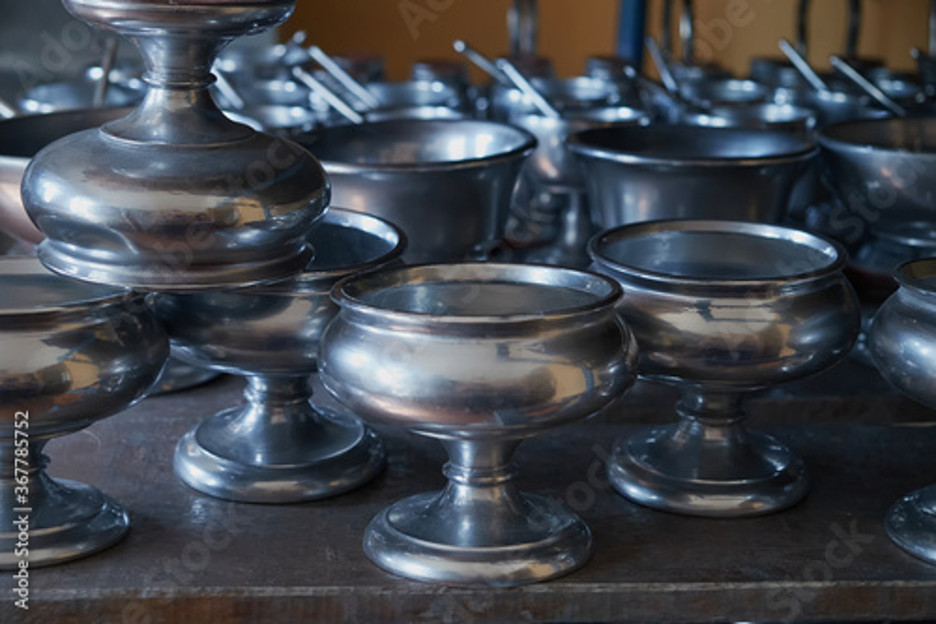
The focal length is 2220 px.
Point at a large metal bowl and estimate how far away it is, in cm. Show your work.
Location: (689, 173)
Opposite edges: (586, 173), (805, 169)
Span in pixels = √((805 − 586)² + (173 − 169)²) = 219 px
True span ≈ 11.9 cm
Distance = focal length × true span ÷ span in pixels = 2220 × 11.9 ÷ 219 = 120.6 cm
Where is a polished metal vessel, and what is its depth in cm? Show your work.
Location: (478, 405)
Opposite edges: (478, 267), (478, 581)
Span in pixels = 581 − 267 = 314 px
True span ≈ 13.4 cm
Distance = focal length × true span ÷ span in pixels = 2220 × 13.4 ÷ 314 = 94.7 cm
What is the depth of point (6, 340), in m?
0.947
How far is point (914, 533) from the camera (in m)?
1.015
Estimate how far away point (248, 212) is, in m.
0.973
